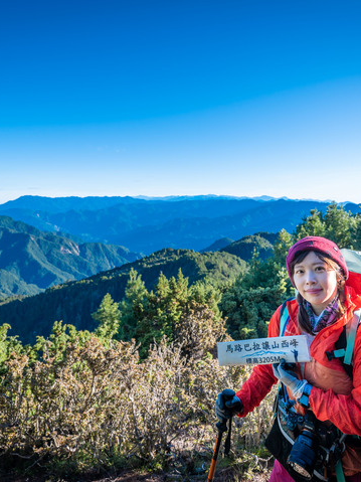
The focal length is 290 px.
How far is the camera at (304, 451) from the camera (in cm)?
169.3
